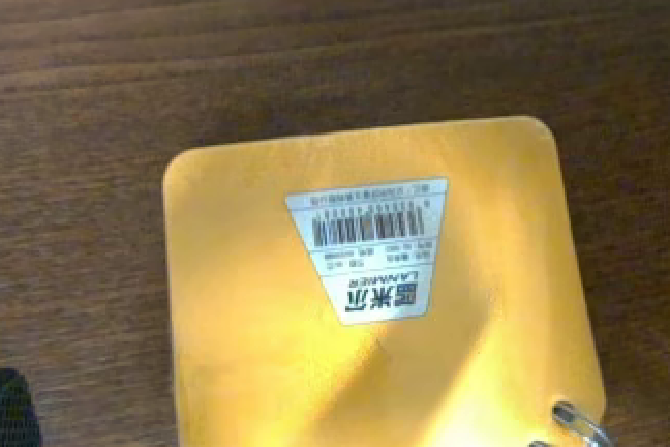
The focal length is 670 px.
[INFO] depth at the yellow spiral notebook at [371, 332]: 12.5 cm
